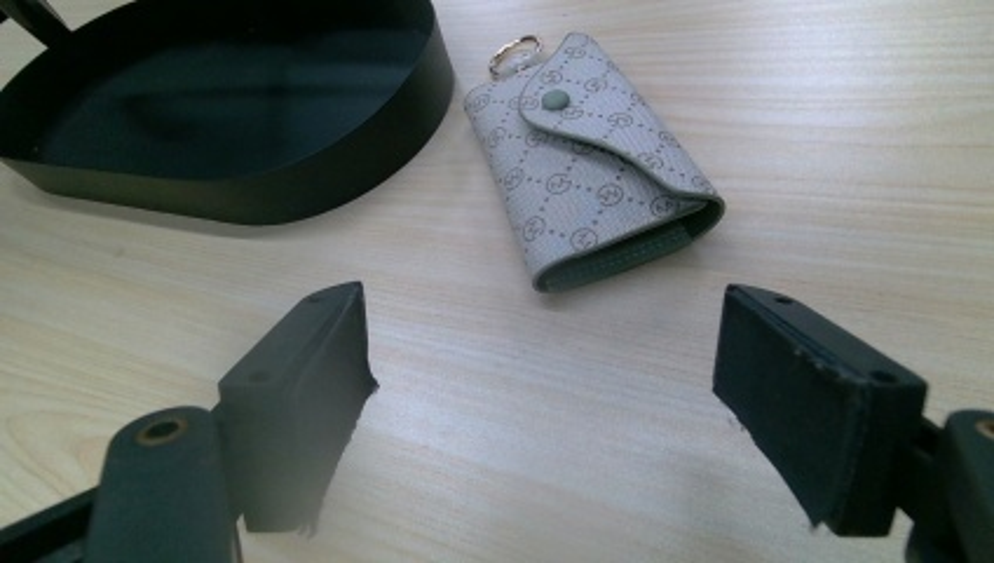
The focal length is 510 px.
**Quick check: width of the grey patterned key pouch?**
approx. 2.3 in

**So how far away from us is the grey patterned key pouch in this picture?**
approx. 6.9 in

